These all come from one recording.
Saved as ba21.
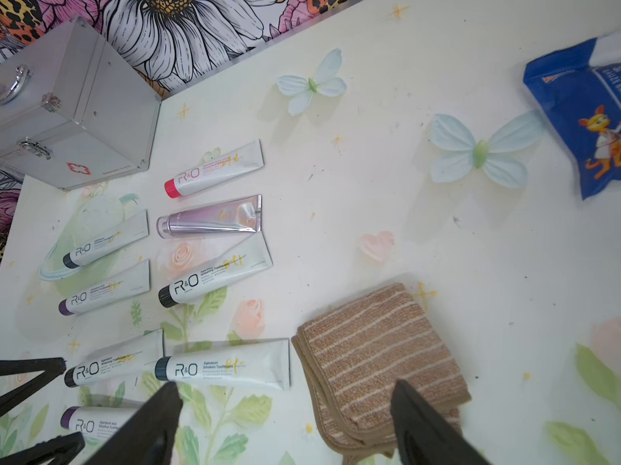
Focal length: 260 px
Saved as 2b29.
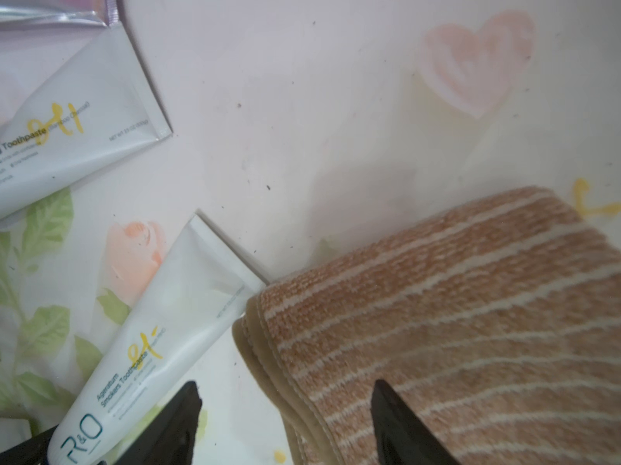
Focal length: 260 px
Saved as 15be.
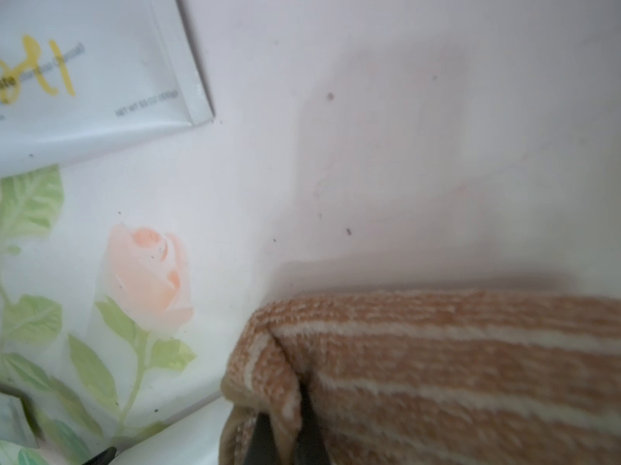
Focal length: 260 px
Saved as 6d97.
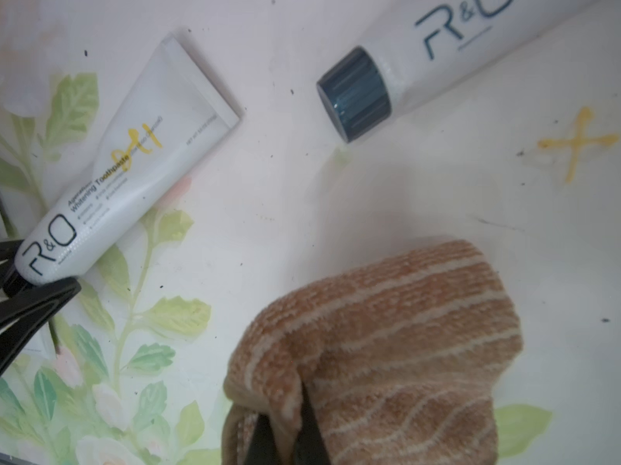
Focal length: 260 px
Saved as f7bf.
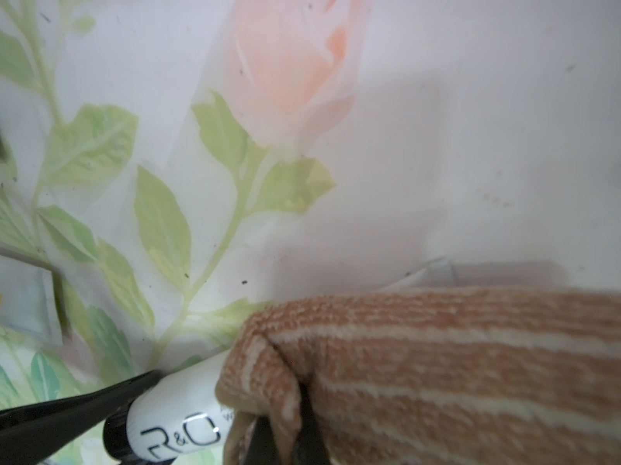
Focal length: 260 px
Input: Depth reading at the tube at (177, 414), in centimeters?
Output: 10.6 cm.
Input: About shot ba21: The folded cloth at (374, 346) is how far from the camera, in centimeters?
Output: Roughly 25.8 cm from the viewpoint.
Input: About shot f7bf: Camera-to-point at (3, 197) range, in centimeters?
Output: Maybe 11.8 cm.
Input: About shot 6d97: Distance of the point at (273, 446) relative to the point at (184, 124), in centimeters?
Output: Approximately 13.3 cm.
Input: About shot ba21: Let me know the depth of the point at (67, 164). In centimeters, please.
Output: Around 44.9 cm.
